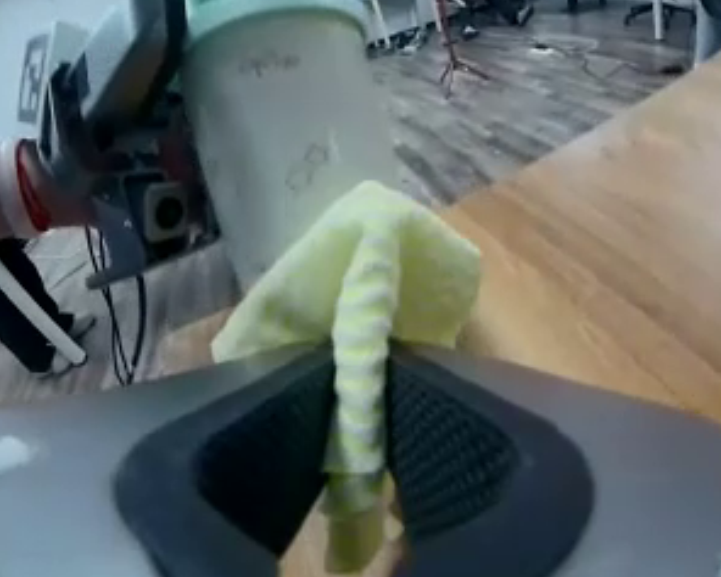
The range from the camera to point (x=578, y=76) is 190 centimeters.
As the crow flies, point (x=59, y=361) to point (x=578, y=76) is 330 centimeters.
The z-distance from the camera to point (x=585, y=178) is 25 centimeters.
